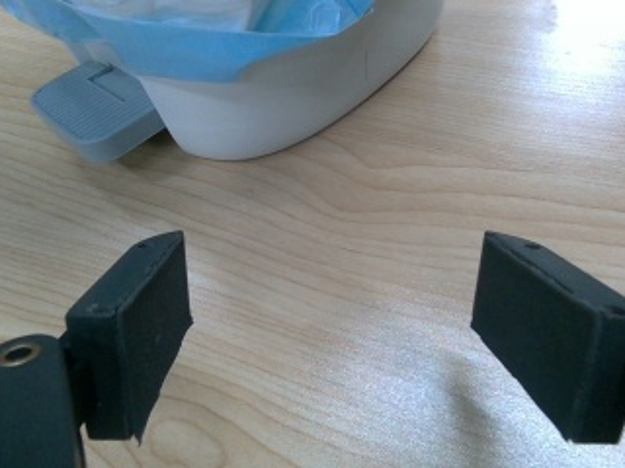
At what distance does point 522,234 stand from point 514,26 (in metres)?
0.132

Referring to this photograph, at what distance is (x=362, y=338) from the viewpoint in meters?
0.133

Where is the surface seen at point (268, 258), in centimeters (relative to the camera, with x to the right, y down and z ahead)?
(-1.6, 0.9, 15.5)

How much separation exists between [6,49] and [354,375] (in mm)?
332

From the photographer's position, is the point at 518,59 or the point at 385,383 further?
the point at 518,59

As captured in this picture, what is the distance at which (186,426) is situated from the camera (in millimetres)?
123

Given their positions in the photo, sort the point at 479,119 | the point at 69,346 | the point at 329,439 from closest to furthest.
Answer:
1. the point at 69,346
2. the point at 329,439
3. the point at 479,119

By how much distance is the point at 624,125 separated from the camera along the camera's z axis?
0.170 m

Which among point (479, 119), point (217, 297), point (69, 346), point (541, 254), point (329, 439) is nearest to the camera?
point (69, 346)

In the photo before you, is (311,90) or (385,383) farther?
(311,90)

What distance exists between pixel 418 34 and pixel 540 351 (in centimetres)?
16.9

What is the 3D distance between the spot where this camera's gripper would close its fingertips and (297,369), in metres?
0.040

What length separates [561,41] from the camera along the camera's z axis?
0.206 meters

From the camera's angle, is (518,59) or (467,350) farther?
(518,59)

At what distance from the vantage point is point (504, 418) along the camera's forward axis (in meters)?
0.115

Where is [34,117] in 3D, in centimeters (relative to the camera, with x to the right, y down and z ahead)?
(-15.8, -6.6, 23.3)

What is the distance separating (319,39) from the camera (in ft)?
0.396

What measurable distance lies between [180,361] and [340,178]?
0.092 metres

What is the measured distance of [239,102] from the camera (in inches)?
6.03

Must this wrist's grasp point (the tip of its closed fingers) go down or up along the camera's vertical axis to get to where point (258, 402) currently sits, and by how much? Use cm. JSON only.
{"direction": "down", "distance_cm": 4.3}

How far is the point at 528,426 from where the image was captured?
113 mm

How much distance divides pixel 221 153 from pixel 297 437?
0.114m

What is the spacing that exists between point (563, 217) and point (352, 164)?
0.257 ft

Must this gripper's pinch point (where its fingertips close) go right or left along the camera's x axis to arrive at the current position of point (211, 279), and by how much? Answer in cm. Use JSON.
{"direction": "left", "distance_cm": 4.0}

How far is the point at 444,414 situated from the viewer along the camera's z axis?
11.7 centimetres

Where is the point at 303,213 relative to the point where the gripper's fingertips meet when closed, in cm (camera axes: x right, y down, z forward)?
(-0.7, -1.4, 5.2)

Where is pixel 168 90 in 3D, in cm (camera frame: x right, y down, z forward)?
(-5.2, -5.2, 15.0)
